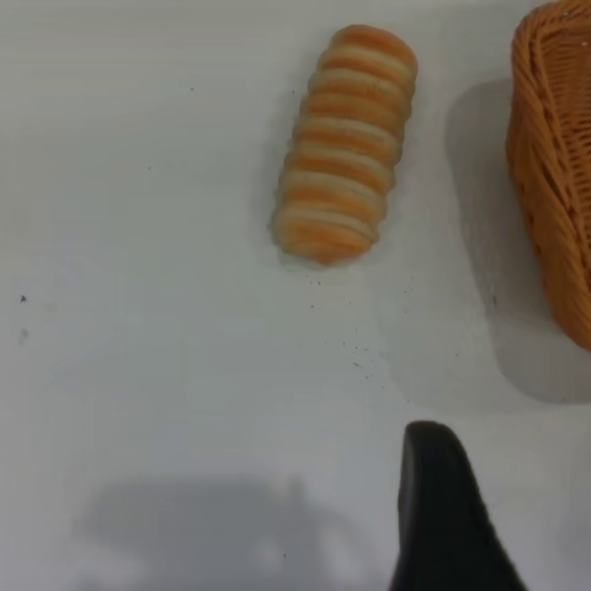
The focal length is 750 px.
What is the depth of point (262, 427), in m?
0.420
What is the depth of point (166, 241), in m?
0.444
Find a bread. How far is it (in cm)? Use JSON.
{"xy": [346, 150], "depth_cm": 42.3}
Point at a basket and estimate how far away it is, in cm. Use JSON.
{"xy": [584, 126], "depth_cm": 47.2}
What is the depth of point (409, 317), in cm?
44.1
